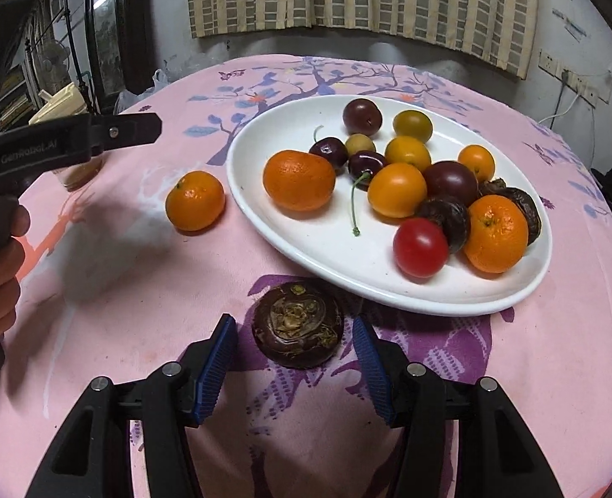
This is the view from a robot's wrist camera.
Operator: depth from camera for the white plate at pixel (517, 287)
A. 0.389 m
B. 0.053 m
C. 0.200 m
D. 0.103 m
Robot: D
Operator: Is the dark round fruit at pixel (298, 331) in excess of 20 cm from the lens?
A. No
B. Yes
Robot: A
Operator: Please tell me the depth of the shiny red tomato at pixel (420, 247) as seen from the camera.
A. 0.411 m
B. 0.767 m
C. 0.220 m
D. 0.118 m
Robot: D
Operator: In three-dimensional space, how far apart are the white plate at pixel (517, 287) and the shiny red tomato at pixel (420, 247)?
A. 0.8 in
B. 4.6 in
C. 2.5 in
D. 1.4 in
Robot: C
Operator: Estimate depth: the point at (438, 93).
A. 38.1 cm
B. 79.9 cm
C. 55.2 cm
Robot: A
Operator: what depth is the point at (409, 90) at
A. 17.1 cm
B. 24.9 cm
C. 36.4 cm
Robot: C
